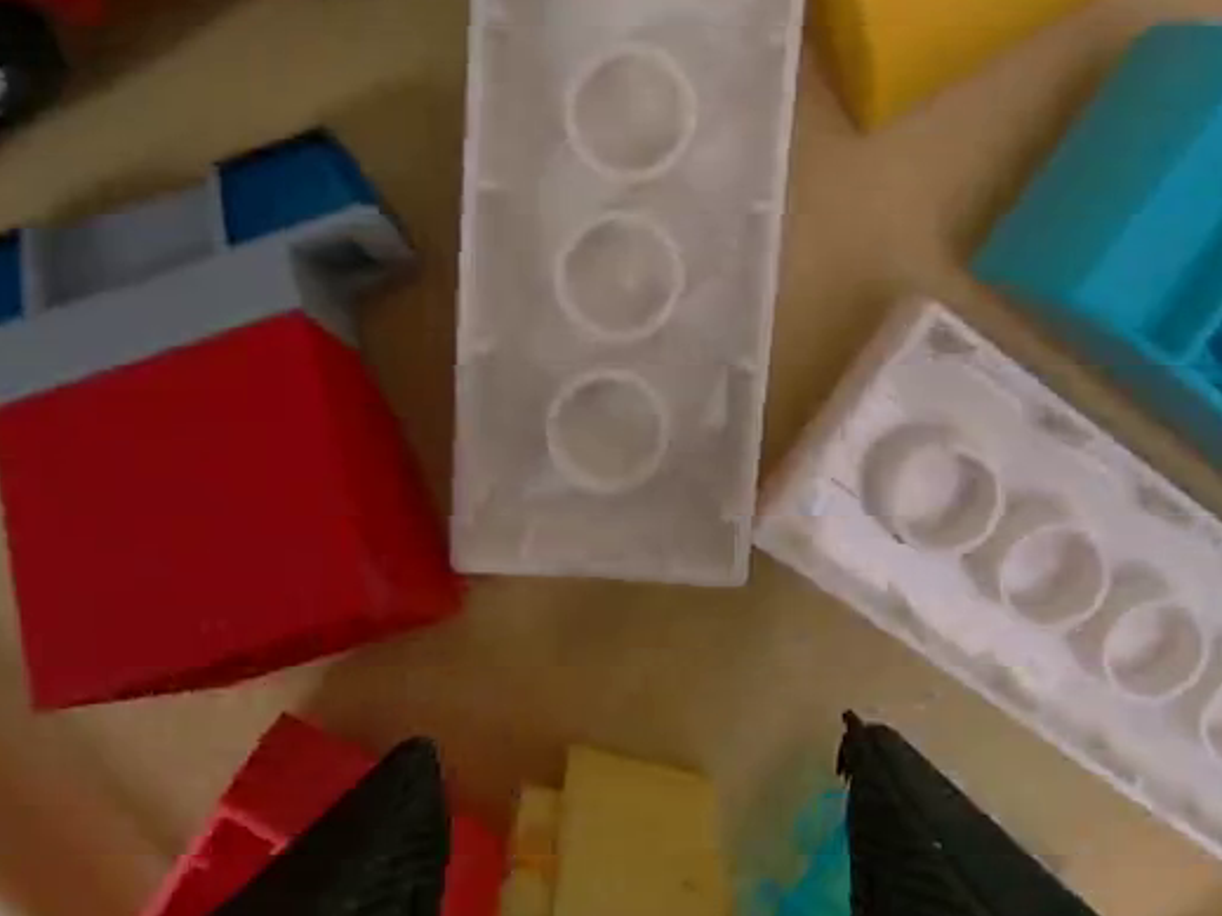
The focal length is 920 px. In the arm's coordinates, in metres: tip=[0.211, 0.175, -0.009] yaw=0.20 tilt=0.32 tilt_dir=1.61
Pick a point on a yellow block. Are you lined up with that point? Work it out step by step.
Yellow block: at (639, 846)
Where the gripper would land: (639, 697)
Gap right in the image ≈ -0.001 m
Gap up in the image ≈ -0.009 m
Image right, in the arm's axes = (cos(yaw), sin(yaw)) = (cos(0.20), sin(0.20)) = (0.980, 0.199)
Image up, in the arm's axes = (-sin(yaw), cos(yaw)) = (-0.199, 0.980)
Move = gap right * image right + gap up * image up = -0.001 * (0.980, 0.199) + (-0.009) * (-0.199, 0.980) = (0.001, -0.009) m
Goal = tip + move = (0.211, 0.175) + (0.001, -0.009) = (0.212, 0.166) m
Length of the move = sqrt(0.001^2 + (-0.009)^2) = 0.009 m
Lined up (within 0.02 m)? 0.009 < 0.02, so yes
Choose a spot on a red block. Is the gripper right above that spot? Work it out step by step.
Red block: at (213, 500)
Where the gripper would land: (639, 697)
Gap right in the image ≈ -0.040 m
Gap up in the image ≈ 0.031 m
Image right, in the arm's axes = (cos(yaw), sin(yaw)) = (cos(0.20), sin(0.20)) = (0.980, 0.199)
Image up, in the arm's axes = (-sin(yaw), cos(yaw)) = (-0.199, 0.980)
Move = gap right * image right + gap up * image up = -0.040 * (0.980, 0.199) + 0.031 * (-0.199, 0.980) = (-0.045, 0.022) m
Goal = tip + move = (0.211, 0.175) + (-0.045, 0.022) = (0.166, 0.197) m
Length of the move = sqrt((-0.045)^2 + 0.022^2) = 0.050 m
Lined up (within 0.02 m)? 0.050 >= 0.02, so no
